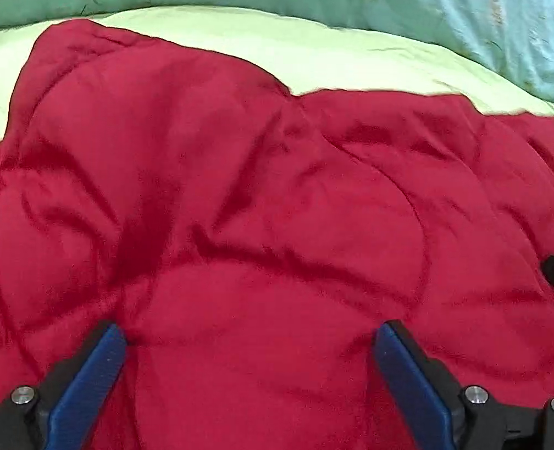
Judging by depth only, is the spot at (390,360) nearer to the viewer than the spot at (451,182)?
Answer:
Yep
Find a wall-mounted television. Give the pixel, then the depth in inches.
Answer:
I can't answer that: there isn't a wall-mounted television in the photo.
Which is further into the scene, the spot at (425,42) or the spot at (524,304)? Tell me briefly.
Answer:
The more distant is the spot at (425,42).
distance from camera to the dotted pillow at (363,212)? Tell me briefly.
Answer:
This photo doesn't show any dotted pillow.
